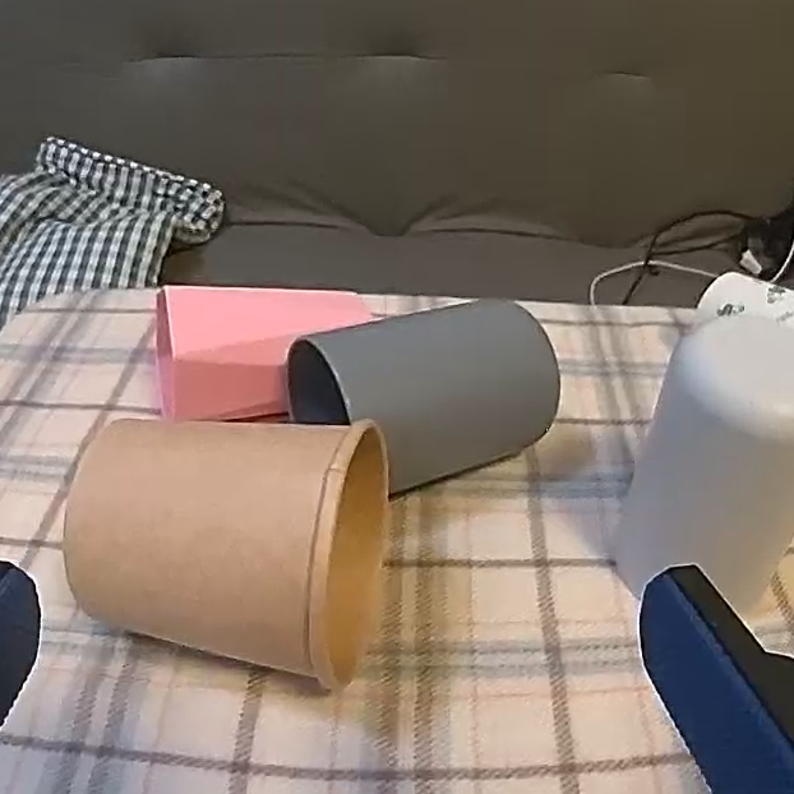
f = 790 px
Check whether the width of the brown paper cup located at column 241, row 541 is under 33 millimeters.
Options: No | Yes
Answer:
No
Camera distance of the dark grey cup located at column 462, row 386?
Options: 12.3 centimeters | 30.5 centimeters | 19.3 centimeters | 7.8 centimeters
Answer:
30.5 centimeters
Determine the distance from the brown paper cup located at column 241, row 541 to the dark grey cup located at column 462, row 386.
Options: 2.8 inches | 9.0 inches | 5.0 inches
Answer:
5.0 inches
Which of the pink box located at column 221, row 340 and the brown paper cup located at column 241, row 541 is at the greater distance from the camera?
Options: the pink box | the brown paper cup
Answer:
the pink box
